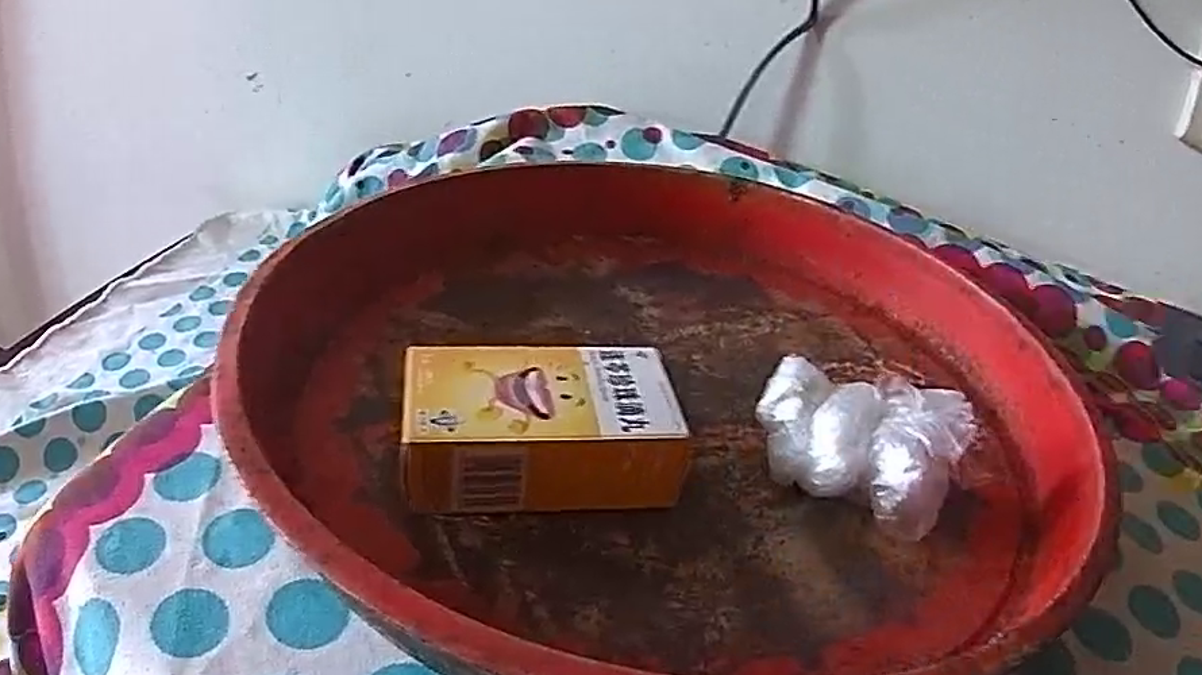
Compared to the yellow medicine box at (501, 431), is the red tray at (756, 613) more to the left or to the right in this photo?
right
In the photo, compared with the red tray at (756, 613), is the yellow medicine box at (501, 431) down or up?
up
